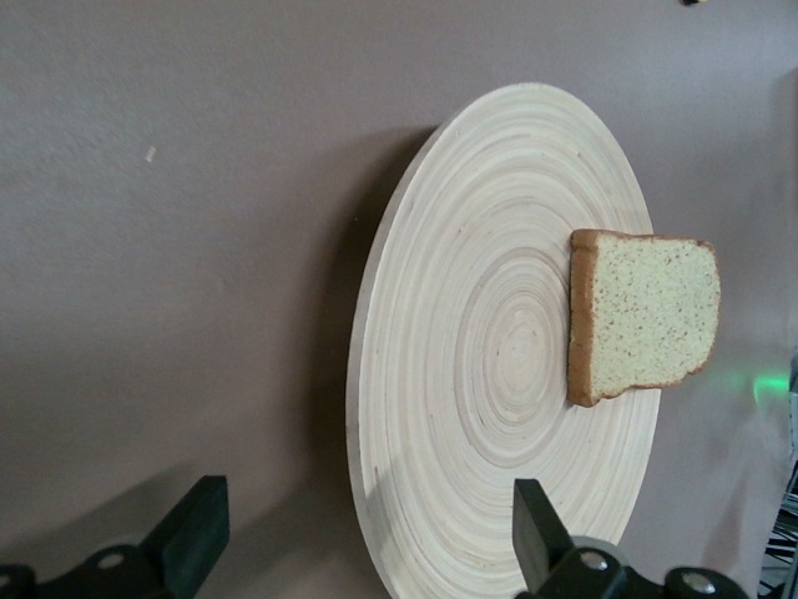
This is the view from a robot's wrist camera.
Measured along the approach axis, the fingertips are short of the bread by 171 millimeters.
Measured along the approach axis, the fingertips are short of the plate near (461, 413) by 85 millimeters.
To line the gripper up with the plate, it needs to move 41 millimeters right.
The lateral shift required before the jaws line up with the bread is 178 millimeters right.
